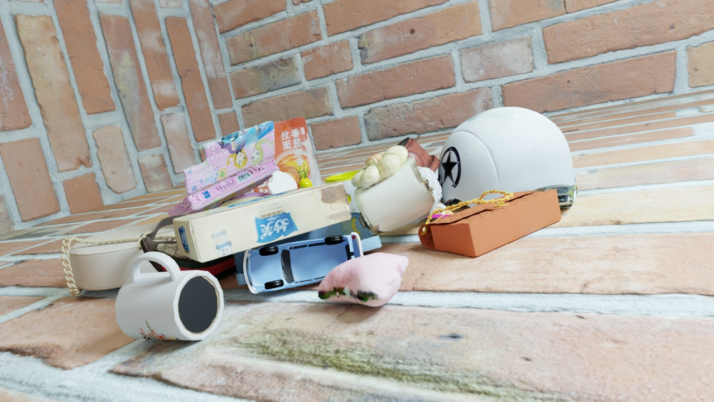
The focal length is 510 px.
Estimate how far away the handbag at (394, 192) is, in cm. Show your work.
Edges: (362, 221), (437, 176)
Actual span ≈ 13.2 cm
Span in the image = sqrt((437 - 362)^2 + (221 - 176)^2) = 87 px
Distance from the camera = focal length * actual span / span in the image = 510 * 13.2 / 87 = 77.4 cm
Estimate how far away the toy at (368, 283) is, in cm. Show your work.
Edges: (325, 276), (400, 287)
Actual span ≈ 8.3 cm
Span in the image = sqrt((400 - 325)^2 + (287 - 276)^2) = 76 px
Distance from the camera = focal length * actual span / span in the image = 510 * 8.3 / 76 = 55.7 cm
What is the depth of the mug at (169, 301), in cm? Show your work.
Edges: (116, 297), (223, 297)
Actual span ≈ 11.9 cm
Span in the image = 223 - 116 = 107 px
Distance from the camera = focal length * actual span / span in the image = 510 * 11.9 / 107 = 56.7 cm
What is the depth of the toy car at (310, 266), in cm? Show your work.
Edges: (242, 273), (363, 254)
Actual span ≈ 15.8 cm
Span in the image = sqrt((363 - 242)^2 + (273 - 254)^2) = 122 px
Distance from the camera = focal length * actual span / span in the image = 510 * 15.8 / 122 = 66.0 cm
